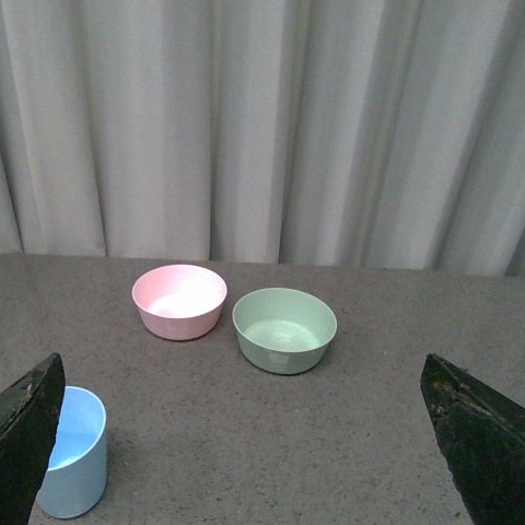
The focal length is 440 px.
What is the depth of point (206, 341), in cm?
53.4
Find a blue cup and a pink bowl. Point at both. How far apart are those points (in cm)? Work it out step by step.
Blue cup: pixel (72, 487), depth ≈ 32.1 cm
Pink bowl: pixel (179, 298), depth ≈ 60.8 cm
Offset across the image ≈ 13.8 cm
Depth offset = 60.8 - 32.1 = 28.7 cm
Straight-line distance = √(offset across the image² + depth offset²) = √(13.8² + 28.7²) = 31.8 cm
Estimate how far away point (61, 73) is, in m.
0.567
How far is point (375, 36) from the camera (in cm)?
53.5
